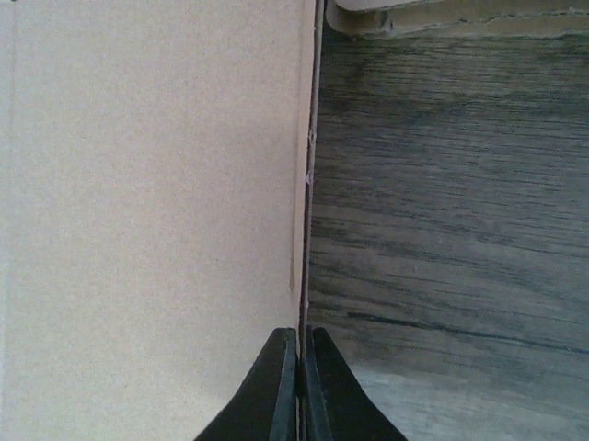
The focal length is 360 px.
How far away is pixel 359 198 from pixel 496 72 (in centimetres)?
6.4

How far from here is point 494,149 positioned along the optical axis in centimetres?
12.1

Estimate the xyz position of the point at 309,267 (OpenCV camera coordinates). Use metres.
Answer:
(0.006, 0.017, 0.131)

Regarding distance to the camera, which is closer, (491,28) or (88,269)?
(491,28)

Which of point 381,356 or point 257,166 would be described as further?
point 257,166

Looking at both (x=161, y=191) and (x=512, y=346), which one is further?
(x=161, y=191)

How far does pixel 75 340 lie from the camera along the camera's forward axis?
0.517 ft

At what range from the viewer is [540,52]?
0.12 m

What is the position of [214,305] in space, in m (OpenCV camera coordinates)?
(-0.032, 0.035, 0.146)

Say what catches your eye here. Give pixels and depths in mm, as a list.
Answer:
- sheet (155, 183): 155 mm

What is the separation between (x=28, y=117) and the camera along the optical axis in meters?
0.17

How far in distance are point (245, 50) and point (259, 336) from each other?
0.12 meters

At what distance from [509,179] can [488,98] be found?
29 millimetres

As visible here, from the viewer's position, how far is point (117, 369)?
152 millimetres

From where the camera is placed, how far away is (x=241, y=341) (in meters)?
0.14

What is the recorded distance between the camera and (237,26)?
5.78 inches

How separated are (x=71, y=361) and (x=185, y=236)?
0.08m

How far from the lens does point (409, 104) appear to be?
0.13 metres
